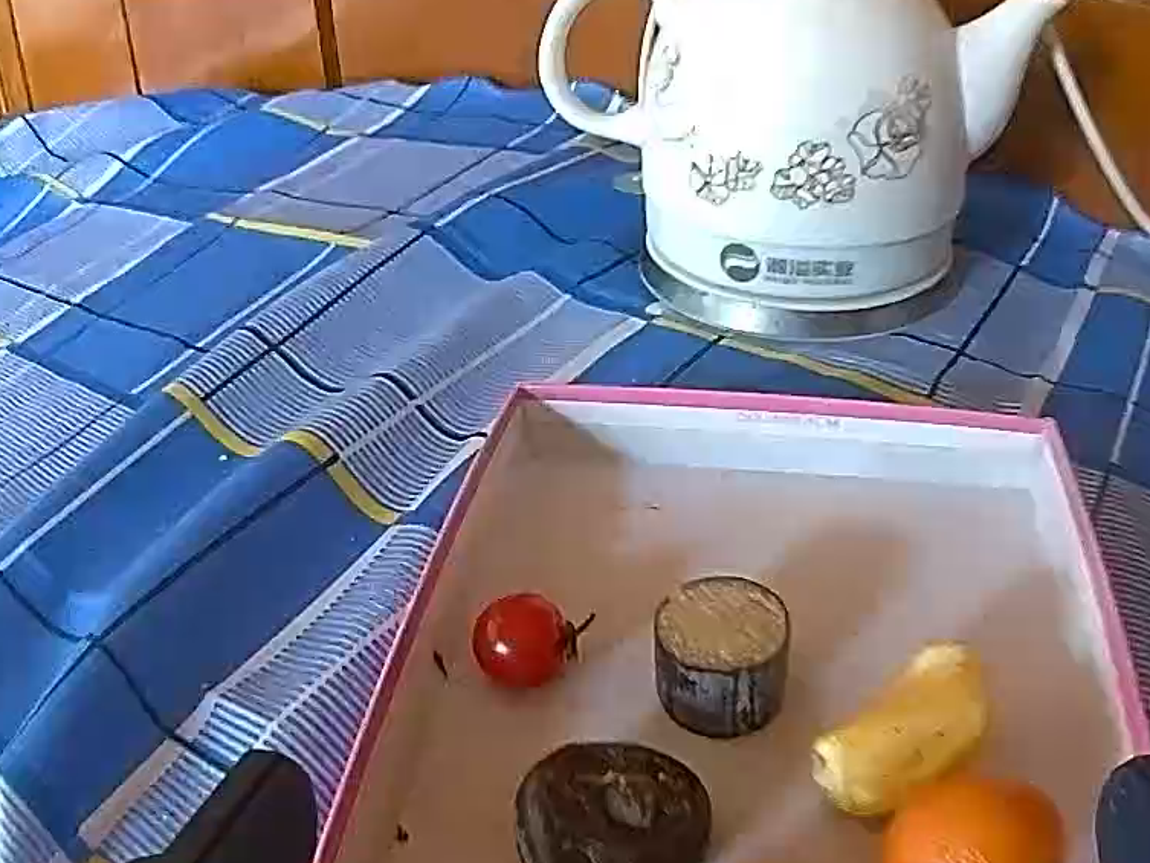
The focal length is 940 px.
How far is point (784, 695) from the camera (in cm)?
24.9
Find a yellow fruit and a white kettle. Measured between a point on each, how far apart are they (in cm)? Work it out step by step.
Yellow fruit: pixel (920, 723), depth ≈ 20.8 cm
White kettle: pixel (808, 122), depth ≈ 34.2 cm
Offset in the image plane ≈ 19.4 cm
Depth offset = 34.2 − 20.8 = 13.4 cm
Straight-line distance = √(offset in the image plane² + depth offset²) = √(19.4² + 13.4²) = 23.6 cm
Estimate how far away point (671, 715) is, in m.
0.24
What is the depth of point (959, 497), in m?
0.31
